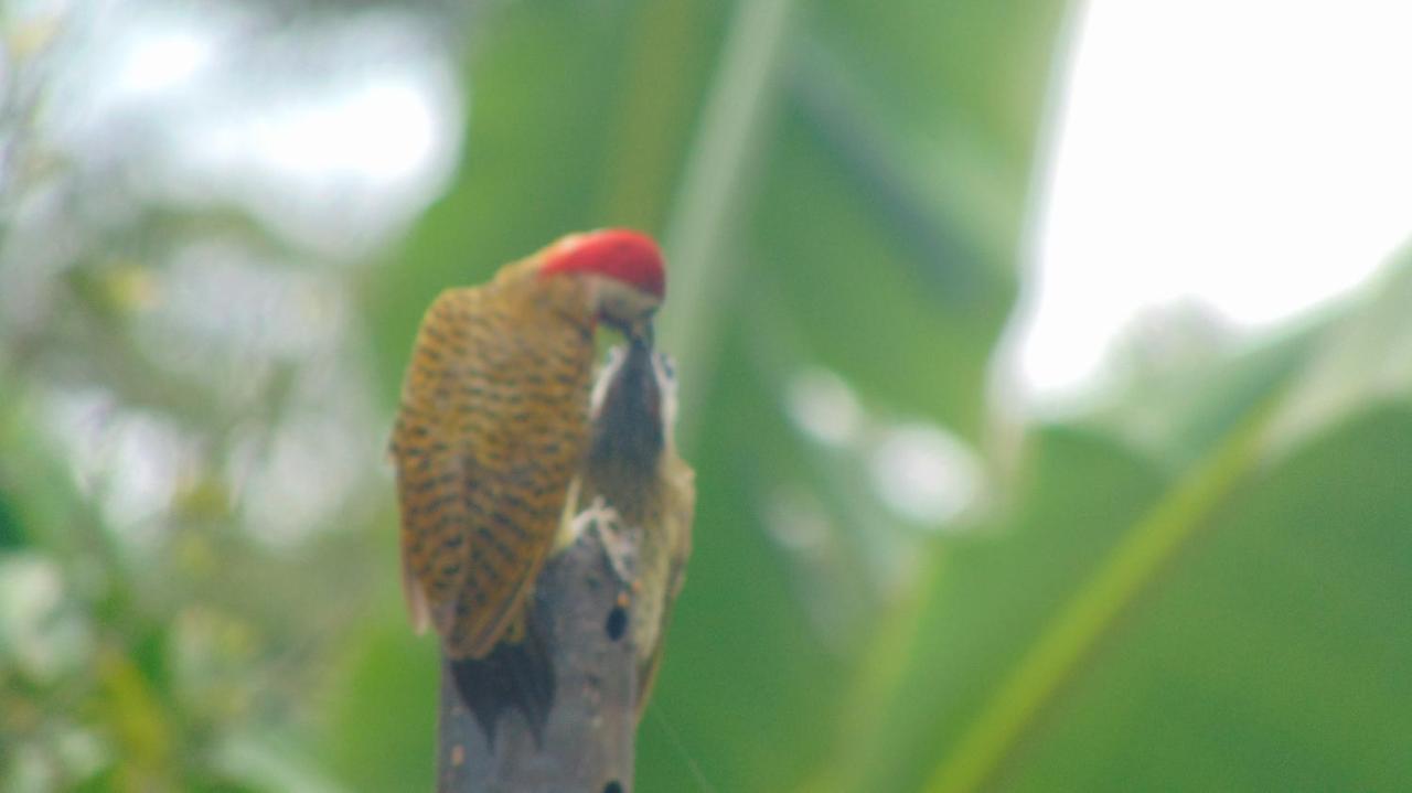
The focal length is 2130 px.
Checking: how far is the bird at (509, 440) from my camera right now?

Approx. 23.3 inches

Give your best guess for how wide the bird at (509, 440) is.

Approx. 2.1 inches

